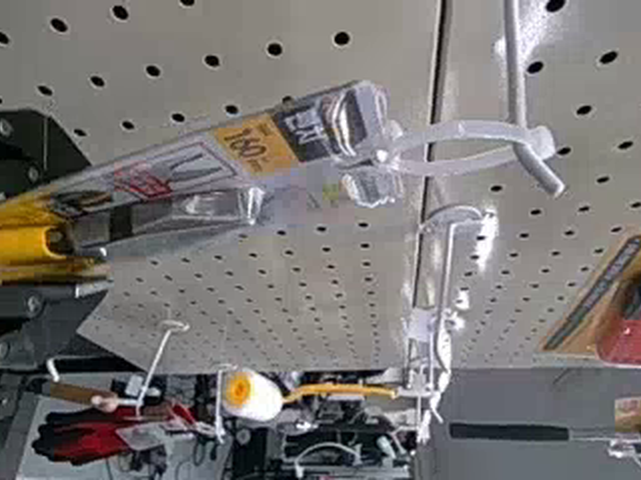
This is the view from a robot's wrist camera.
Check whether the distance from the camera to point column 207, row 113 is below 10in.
Yes.
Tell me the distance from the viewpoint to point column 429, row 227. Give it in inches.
12.1in.
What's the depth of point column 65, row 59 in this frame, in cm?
19.1cm.
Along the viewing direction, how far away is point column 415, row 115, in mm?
223mm.
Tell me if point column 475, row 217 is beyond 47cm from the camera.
No.
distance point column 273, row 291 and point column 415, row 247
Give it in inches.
5.5in.
